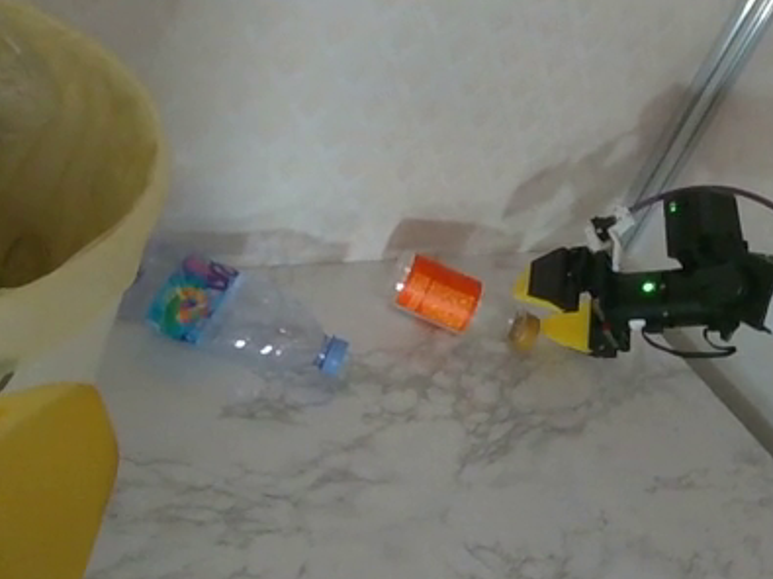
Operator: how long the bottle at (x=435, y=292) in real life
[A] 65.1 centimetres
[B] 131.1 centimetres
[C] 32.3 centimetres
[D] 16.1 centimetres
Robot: D
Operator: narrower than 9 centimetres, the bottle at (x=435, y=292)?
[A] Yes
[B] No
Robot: A
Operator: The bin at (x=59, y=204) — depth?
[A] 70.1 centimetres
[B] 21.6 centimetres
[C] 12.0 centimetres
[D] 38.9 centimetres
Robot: D
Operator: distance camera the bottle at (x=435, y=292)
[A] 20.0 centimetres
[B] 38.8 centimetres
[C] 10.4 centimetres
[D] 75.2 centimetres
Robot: D
